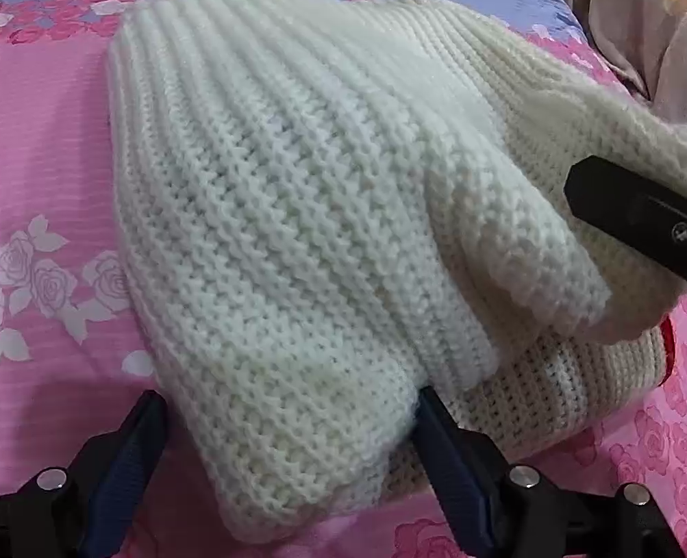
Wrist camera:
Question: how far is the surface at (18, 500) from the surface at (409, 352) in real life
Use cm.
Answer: About 9.6 centimetres.

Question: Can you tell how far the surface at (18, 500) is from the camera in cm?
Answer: About 5.3 centimetres.

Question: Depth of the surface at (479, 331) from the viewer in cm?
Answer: About 11.4 centimetres.

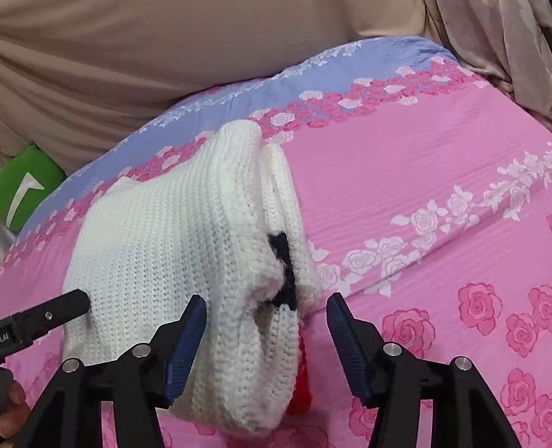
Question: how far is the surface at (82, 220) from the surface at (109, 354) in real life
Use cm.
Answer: About 37.6 centimetres.

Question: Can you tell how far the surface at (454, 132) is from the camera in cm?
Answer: About 23.5 centimetres.

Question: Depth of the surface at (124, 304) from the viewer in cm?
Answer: About 14.0 centimetres.

